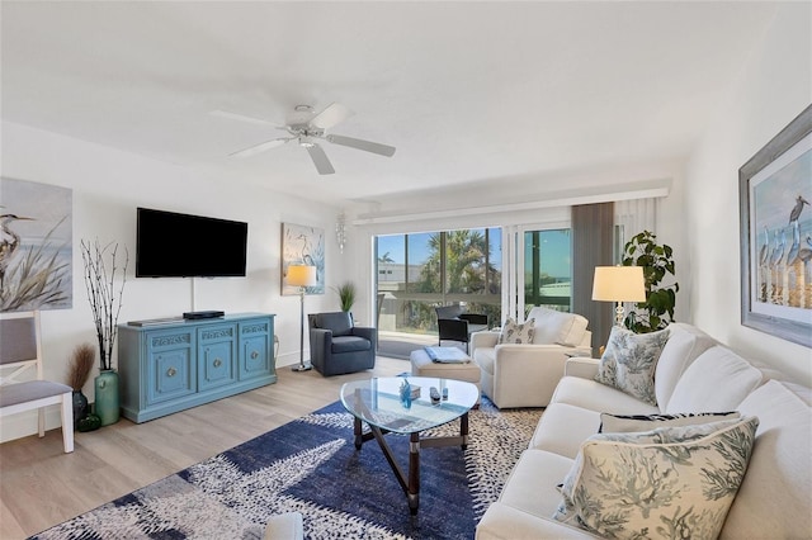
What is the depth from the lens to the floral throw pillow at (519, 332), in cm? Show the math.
Edge pixels: (499, 333), (534, 333)
Real size parallel to the image plane ≈ 35.9 cm
Apparent size = 534 - 499 = 35 px
Focal length ≈ 360 px
Distance = focal length * real size / apparent size = 360 * 35.9 / 35 = 369.3 cm
